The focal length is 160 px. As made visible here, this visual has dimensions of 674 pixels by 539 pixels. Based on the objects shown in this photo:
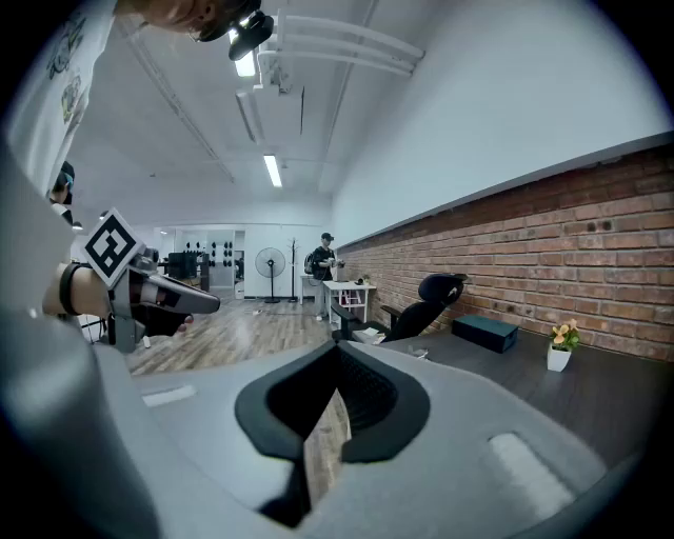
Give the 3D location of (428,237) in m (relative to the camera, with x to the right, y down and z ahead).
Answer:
(0.704, -0.203, 1.151)

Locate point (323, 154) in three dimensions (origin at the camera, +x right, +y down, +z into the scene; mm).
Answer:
(-268, -2049, 2663)

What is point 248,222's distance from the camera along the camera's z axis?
12.613 feet

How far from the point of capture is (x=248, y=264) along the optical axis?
3.895m

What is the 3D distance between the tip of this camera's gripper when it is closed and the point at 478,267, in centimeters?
102.2

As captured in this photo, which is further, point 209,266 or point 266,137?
point 209,266

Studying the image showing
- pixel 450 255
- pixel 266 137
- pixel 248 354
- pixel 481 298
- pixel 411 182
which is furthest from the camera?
pixel 266 137

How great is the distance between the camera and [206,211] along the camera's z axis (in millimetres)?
3559

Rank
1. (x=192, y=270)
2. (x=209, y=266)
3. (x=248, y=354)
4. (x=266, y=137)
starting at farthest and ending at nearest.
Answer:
(x=209, y=266)
(x=192, y=270)
(x=266, y=137)
(x=248, y=354)

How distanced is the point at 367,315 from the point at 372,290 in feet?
1.294

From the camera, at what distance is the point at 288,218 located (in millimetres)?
4072

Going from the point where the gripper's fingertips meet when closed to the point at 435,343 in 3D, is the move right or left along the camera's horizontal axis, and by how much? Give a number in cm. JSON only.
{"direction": "right", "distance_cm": 38.2}

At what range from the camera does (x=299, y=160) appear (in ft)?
9.215

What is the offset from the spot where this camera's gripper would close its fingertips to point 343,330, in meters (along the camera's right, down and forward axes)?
(0.046, 0.400, 0.932)

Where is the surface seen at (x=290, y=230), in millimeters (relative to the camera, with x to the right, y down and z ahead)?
(-1270, -883, 4094)

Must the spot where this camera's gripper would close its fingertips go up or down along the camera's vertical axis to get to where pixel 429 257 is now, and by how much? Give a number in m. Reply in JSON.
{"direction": "up", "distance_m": 0.099}

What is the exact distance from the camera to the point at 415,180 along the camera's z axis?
1.077 meters

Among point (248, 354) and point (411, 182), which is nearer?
point (411, 182)

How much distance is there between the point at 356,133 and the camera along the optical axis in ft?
6.736

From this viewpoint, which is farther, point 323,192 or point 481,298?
point 323,192

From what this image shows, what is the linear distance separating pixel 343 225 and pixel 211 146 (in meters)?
3.010

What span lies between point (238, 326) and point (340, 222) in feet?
9.030

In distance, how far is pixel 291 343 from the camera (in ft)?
6.169

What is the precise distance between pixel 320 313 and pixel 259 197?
340.5 cm

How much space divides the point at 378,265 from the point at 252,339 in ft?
6.351

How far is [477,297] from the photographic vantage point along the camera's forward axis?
73.3 centimetres

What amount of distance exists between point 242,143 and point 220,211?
2210mm
